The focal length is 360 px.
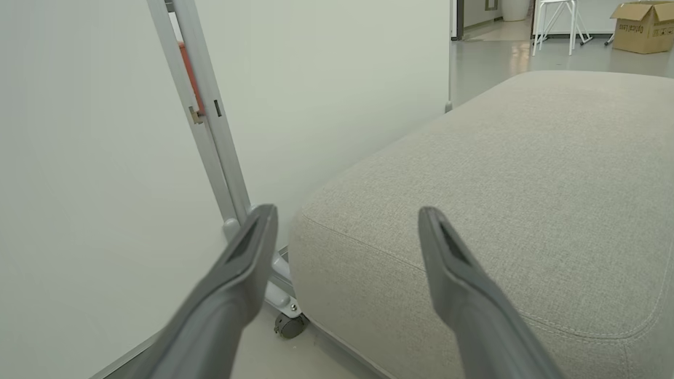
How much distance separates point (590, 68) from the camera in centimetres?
238.9

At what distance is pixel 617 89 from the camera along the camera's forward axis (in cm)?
87.2

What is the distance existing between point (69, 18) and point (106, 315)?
20.57 inches

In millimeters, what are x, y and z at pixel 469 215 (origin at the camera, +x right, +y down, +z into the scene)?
(185, 37, 496)

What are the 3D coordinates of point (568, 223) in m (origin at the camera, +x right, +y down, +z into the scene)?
(0.296, 0.044, 0.448)

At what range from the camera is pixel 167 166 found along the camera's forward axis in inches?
27.34

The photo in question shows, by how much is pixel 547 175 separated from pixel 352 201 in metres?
0.305

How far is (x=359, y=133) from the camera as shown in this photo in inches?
42.61

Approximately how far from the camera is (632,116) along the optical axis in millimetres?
716

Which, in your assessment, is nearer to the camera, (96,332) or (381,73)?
(96,332)

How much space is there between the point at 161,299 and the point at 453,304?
2.618 ft

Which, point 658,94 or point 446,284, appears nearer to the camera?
point 446,284

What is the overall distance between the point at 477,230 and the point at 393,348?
20.7 centimetres

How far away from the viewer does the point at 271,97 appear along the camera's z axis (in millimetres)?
827

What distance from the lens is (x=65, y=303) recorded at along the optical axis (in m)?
0.611

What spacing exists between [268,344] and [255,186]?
0.360 meters

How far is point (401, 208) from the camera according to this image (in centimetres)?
54.5

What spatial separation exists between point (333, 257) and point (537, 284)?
0.920ft

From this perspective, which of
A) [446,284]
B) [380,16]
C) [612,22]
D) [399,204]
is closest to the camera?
[446,284]

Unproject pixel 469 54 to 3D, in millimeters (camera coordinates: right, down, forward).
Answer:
(1254, -1286, 3393)

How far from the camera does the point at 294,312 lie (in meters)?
0.773

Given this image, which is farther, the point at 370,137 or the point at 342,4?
the point at 370,137

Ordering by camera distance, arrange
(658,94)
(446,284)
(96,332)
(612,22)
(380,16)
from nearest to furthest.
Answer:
(446,284) → (96,332) → (658,94) → (380,16) → (612,22)
